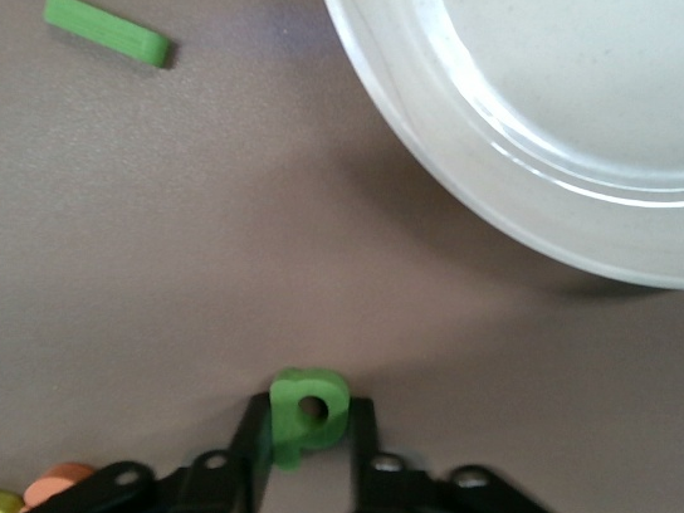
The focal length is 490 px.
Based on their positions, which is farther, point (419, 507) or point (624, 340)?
point (624, 340)

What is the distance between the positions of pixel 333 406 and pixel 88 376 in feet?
0.26

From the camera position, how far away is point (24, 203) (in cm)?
14.5

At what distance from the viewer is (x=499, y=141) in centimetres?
12.8

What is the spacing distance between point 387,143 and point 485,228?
3.7 cm

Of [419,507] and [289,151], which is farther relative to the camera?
[289,151]

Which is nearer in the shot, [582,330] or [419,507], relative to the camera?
[419,507]

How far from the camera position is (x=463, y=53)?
4.98 inches

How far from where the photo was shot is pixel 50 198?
0.474 ft

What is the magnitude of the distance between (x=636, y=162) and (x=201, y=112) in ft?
0.40

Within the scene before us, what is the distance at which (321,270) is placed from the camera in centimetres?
14.6

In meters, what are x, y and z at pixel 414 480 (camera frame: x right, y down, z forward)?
(0.017, 0.053, 0.114)

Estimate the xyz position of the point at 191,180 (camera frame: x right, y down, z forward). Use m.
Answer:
(-0.044, -0.022, 0.142)

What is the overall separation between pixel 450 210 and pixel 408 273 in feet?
0.07

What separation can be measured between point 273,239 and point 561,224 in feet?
0.26

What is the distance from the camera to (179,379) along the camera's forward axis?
6.12 inches

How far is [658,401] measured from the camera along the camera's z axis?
0.15 meters

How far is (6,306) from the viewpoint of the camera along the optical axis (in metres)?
0.15

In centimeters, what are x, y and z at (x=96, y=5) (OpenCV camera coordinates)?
(-6.8, -6.9, 13.3)

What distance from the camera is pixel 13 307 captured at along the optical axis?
0.15m

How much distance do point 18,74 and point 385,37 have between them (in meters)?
0.10
